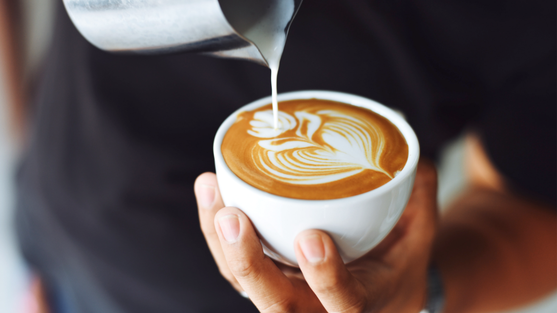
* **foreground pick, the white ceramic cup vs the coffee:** white ceramic cup
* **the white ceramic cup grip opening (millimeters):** 87
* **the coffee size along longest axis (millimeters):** 99
